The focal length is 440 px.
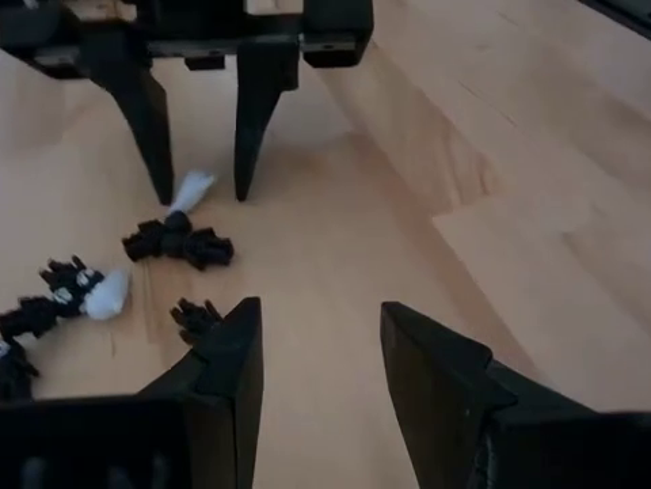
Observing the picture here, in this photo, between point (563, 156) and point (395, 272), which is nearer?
point (395, 272)

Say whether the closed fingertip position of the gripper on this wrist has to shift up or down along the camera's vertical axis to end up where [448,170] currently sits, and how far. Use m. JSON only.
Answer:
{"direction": "up", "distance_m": 0.059}

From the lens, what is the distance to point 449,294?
0.617ft

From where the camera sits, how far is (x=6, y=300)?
0.21 m

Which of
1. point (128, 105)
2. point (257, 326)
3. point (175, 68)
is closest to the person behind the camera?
point (257, 326)

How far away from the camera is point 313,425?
159 millimetres

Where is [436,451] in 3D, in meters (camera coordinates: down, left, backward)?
(0.037, -0.020, -0.078)

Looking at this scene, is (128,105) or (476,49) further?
(476,49)

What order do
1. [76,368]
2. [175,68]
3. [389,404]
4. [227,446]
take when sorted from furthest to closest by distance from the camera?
[175,68]
[76,368]
[389,404]
[227,446]

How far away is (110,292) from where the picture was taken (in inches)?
7.61

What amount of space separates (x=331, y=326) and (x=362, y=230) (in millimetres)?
53

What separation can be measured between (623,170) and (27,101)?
1.283 ft

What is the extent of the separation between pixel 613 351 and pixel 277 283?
0.14 meters

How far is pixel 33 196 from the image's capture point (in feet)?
0.83

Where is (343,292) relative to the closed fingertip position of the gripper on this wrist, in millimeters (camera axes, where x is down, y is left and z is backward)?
(1, -3, -83)

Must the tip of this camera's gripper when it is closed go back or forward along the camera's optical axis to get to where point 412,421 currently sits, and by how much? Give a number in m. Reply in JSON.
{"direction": "back", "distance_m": 0.023}

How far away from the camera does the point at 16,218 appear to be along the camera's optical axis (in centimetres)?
24.3

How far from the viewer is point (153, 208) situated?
236mm

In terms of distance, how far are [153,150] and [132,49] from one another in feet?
0.16

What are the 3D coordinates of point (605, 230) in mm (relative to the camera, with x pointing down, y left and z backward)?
(-6, -125, -201)

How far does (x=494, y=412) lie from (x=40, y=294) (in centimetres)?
22.0

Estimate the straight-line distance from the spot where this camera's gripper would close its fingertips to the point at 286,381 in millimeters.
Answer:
72

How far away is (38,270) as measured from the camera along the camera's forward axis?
0.711 ft

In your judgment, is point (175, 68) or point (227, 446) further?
point (175, 68)

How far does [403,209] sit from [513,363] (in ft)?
0.28

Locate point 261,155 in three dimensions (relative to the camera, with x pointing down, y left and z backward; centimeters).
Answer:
(-5.2, 3.8, -25.5)

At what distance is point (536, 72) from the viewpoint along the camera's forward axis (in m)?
0.28
